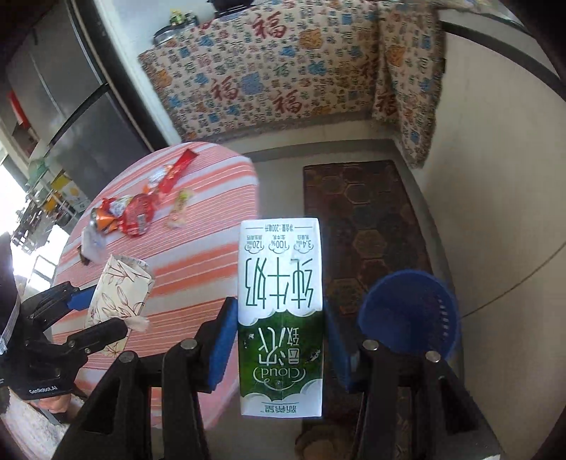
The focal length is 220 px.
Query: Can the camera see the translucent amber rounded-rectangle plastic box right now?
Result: Nope.
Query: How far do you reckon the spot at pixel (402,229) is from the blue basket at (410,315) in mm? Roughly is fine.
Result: 387
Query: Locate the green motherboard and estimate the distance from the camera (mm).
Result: Not in the image.
